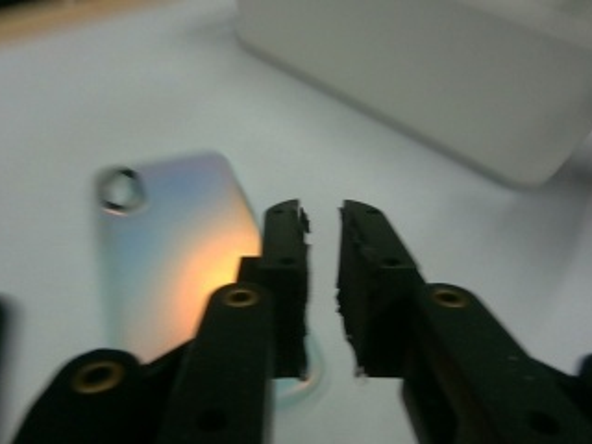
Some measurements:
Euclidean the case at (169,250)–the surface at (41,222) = 2.7 inches.
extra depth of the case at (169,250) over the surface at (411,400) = 4.9 inches.
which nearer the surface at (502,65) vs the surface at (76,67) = The surface at (502,65).
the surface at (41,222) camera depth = 7.9 inches.
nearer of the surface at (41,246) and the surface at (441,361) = The surface at (441,361).
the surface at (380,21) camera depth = 10.0 inches.
